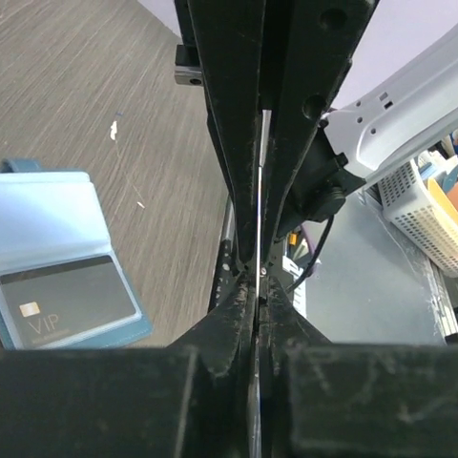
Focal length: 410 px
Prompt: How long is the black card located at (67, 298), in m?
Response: approximately 0.083 m

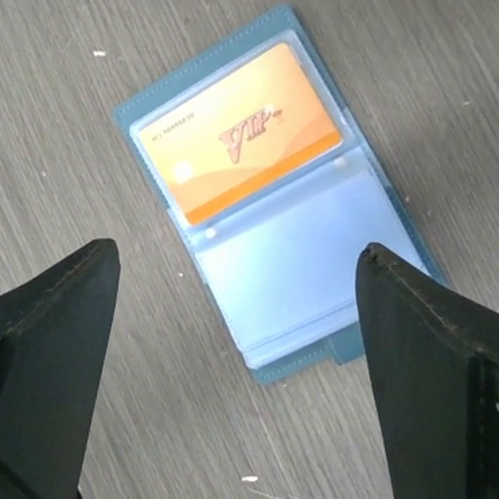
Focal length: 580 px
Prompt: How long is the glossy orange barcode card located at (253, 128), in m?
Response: approximately 0.085 m

